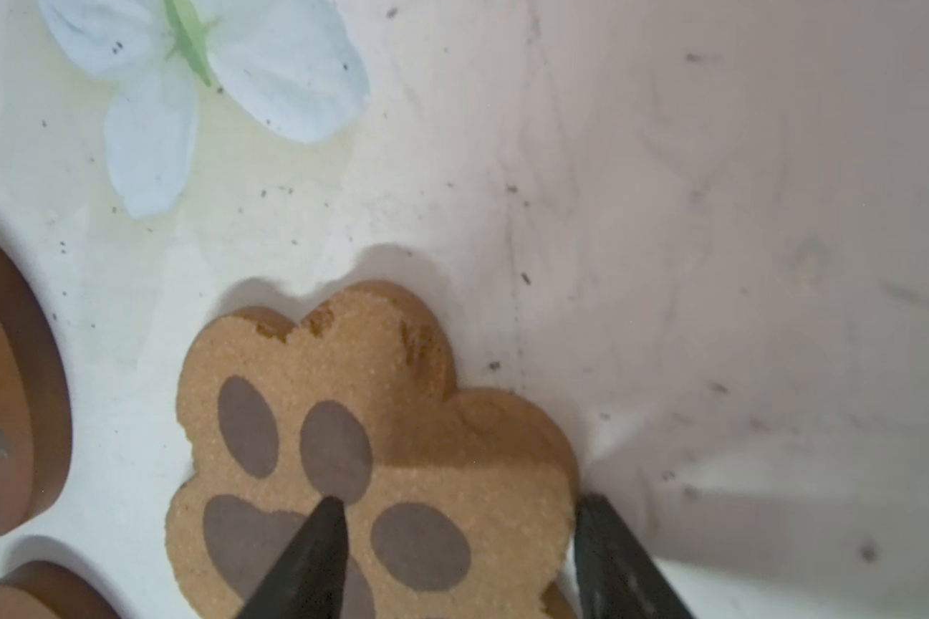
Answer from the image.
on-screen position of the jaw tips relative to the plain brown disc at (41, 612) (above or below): above
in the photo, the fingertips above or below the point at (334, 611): above
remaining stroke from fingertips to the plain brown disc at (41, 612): 37 mm
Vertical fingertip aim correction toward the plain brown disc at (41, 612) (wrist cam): down
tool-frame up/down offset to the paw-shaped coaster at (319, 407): up 8 mm
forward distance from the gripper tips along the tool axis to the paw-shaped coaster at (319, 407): 22 mm
